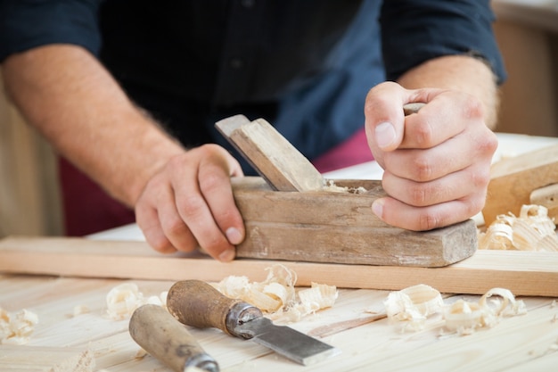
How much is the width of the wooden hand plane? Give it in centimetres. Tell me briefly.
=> Around 6.4 cm, I'd say.
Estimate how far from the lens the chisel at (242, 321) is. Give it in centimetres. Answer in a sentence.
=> It's 75.3 cm away.
